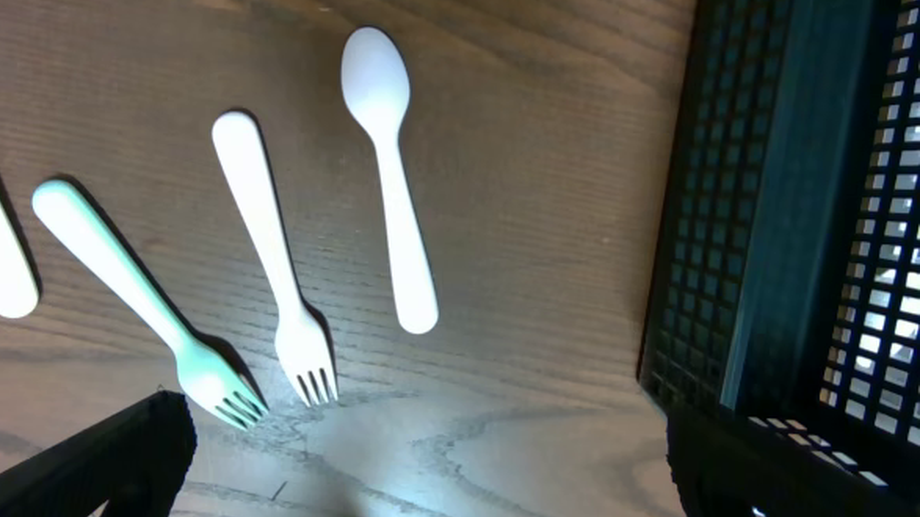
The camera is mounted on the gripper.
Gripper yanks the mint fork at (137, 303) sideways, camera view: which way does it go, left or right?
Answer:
right
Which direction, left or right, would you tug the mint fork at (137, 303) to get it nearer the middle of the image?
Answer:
right
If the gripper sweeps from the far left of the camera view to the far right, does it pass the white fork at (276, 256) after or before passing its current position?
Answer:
before
